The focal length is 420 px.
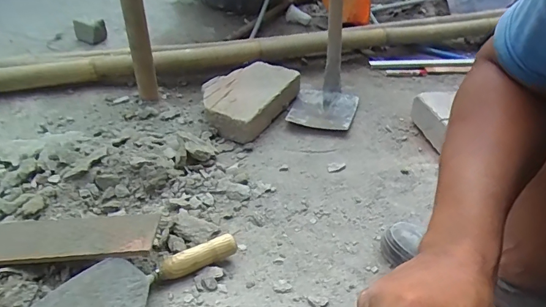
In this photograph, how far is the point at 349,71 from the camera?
4.662ft

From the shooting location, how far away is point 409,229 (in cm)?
69.3

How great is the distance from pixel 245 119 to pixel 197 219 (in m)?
0.323

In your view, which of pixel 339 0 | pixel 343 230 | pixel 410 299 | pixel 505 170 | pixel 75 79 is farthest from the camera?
pixel 75 79

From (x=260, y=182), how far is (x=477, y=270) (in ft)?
2.056

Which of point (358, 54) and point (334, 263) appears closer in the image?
point (334, 263)

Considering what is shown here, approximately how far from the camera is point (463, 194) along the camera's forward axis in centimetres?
32.3

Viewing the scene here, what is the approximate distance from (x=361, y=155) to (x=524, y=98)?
0.617 m

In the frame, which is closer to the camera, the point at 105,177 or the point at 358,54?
the point at 105,177

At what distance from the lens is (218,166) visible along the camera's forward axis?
0.903 metres

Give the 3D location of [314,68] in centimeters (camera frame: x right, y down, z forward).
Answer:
(14.0, -28.5, 139.5)

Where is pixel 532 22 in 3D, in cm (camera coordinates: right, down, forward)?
(20.6, -10.4, 33.1)

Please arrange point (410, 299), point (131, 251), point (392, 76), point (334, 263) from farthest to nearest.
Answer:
point (392, 76), point (334, 263), point (131, 251), point (410, 299)

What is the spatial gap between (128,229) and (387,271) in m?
0.417

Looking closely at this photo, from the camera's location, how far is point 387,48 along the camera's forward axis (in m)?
1.549

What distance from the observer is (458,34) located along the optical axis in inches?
67.38

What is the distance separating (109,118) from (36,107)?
0.220 metres

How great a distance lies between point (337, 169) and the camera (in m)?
0.933

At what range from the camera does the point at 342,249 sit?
2.387 feet

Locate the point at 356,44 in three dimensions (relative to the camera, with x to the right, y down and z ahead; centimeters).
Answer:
(29.8, -38.9, 148.9)

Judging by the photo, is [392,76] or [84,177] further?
[392,76]

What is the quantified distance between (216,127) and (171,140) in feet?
0.382

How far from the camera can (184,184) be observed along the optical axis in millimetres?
824
